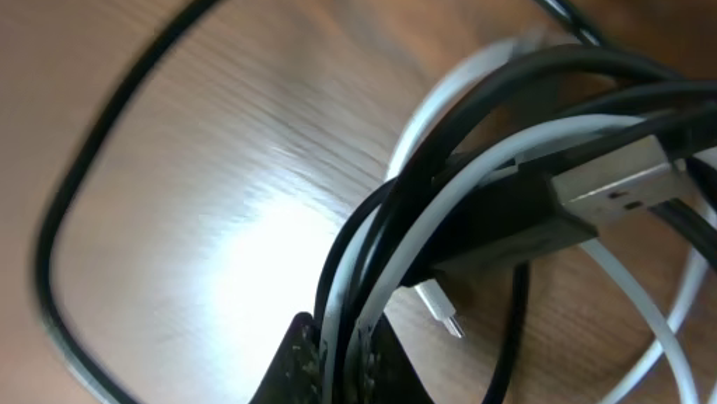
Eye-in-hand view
[request] Along the viewing direction, how far away is point (207, 96)?
[reply] Approximately 15.4 cm.
[request] Is point (58, 155) further back in the scene than point (342, 131)? Write 1 for yes and 0 for no.
[reply] 1
[request] How far away from the viewer does point (422, 177) sit?
[reply] Approximately 8.5 cm.
